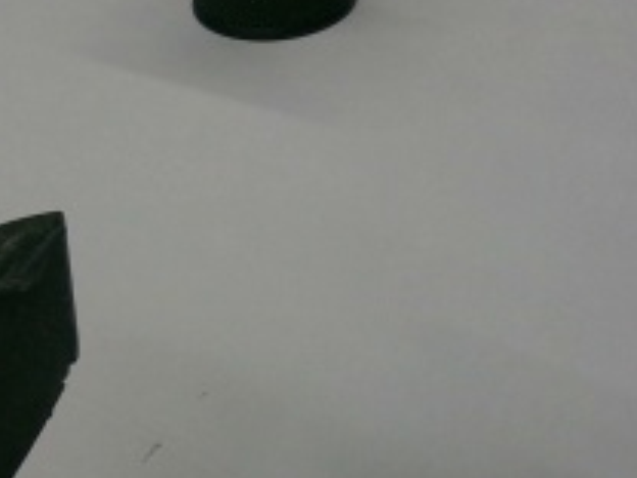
For pixel (185, 301) and pixel (344, 139), whose distance to the camera is larger?
Farther: pixel (344, 139)

Looking at this photo, what's the depth of pixel (231, 130)?
It's about 10.2 inches away.

From pixel (185, 301), how far is pixel (617, 179)?
Around 6.0 inches, point to point.

the depth at pixel (304, 473)?
Depth: 6.5 inches.

What depth does the camera see pixel (617, 179) at?
It's roughly 9.1 inches from the lens.

How far away from the viewer does pixel (623, 347) sit?
I'd say 7.3 inches.

